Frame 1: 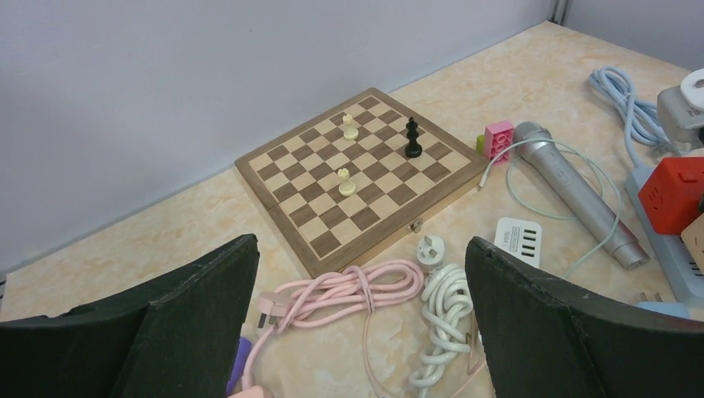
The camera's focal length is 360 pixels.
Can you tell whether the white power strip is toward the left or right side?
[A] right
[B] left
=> A
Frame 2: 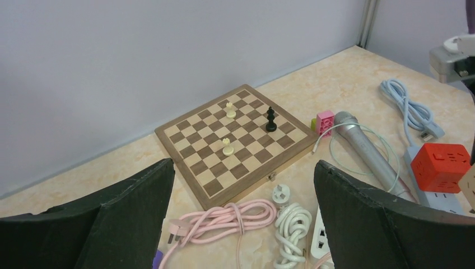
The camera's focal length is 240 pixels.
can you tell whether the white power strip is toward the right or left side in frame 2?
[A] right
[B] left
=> A
